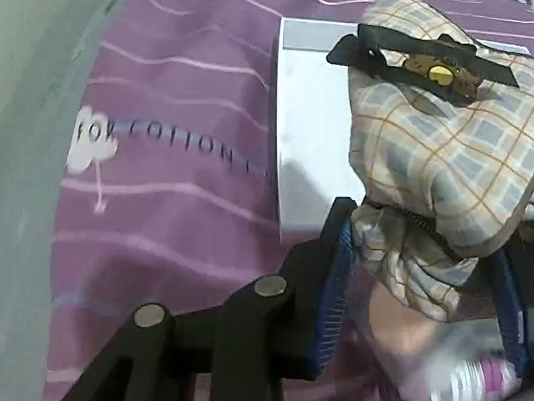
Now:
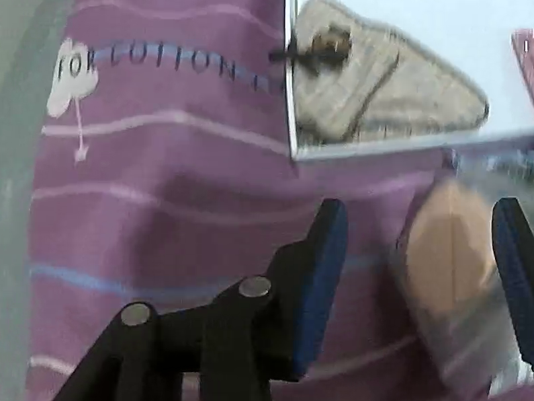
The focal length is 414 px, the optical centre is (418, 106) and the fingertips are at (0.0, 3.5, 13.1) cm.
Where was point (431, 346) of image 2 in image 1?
[392, 378]
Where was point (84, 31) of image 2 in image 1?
[101, 103]
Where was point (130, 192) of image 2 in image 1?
[146, 242]
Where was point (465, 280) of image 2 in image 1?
[415, 331]
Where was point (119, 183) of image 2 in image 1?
[136, 234]
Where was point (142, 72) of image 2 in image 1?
[157, 147]
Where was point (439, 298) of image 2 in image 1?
[396, 343]
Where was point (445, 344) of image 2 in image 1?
[402, 377]
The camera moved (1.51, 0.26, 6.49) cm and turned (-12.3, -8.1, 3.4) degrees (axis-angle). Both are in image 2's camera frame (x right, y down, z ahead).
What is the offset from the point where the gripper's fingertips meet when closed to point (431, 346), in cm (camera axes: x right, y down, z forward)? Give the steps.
Same point in image 1: (392, 378)
Lens distortion: too large to triangulate
Estimated depth ≈ 14.3 cm
Right of the camera ≈ 0.5 cm
Down from the camera ≈ 9.5 cm
Offset = (right, down, depth) - fingertips = (0.5, 9.5, 14.3) - (0.0, 3.5, 13.1) = (0.5, 6.0, 1.2) cm
Between the fingers? no
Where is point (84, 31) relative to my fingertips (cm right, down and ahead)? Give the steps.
Same point in image 1: (101, 103)
Lens distortion: too large to triangulate
Estimated depth ≈ 19.1 cm
Right of the camera ≈ -20.7 cm
Down from the camera ≈ -4.6 cm
Offset = (right, down, depth) - fingertips = (-20.7, -4.6, 19.1) - (0.0, 3.5, 13.1) = (-20.7, -8.1, 6.0) cm
Between the fingers? no
